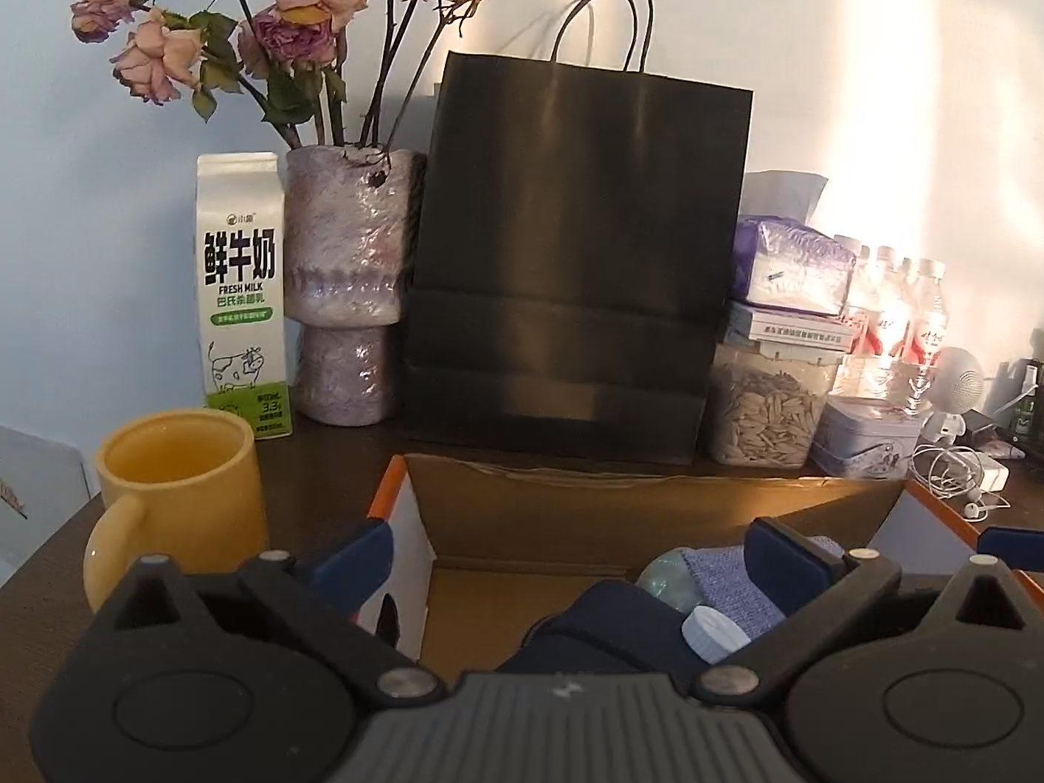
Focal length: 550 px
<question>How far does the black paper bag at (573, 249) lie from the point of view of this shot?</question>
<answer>about 0.431 metres</answer>
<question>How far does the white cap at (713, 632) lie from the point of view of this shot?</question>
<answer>about 0.185 metres</answer>
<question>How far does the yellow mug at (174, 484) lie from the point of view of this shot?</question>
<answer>about 0.204 metres</answer>
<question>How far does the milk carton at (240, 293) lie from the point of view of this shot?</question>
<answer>about 0.365 metres</answer>
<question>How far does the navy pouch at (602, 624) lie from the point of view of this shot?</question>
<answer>about 0.177 metres</answer>
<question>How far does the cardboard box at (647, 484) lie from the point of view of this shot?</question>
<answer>about 0.297 metres</answer>
